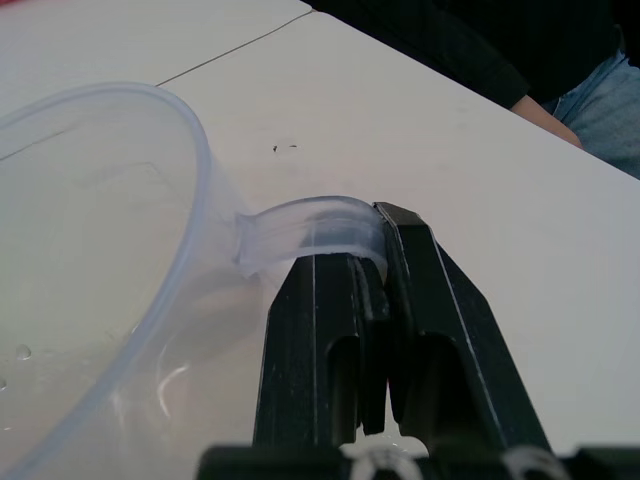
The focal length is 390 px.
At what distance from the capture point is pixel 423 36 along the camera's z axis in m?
0.529

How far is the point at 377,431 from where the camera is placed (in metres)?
0.069

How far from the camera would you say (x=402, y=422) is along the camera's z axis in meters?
0.066

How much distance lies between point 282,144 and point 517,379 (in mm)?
207

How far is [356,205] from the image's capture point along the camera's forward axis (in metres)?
0.081

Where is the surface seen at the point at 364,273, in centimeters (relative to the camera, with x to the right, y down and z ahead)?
(0.8, 0.6, 6.8)

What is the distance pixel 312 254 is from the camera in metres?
0.072

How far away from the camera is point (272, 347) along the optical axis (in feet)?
0.196

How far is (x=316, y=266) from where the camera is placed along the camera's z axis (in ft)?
0.225

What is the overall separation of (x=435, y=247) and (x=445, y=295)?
0.035 feet

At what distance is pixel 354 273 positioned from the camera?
0.067m

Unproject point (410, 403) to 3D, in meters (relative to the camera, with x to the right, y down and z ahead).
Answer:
(0.015, 0.027, 0.063)

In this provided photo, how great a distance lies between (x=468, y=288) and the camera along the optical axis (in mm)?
65

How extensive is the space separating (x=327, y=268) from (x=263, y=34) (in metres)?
0.333

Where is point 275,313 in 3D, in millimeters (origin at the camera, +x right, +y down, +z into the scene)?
(-7, 12, 64)
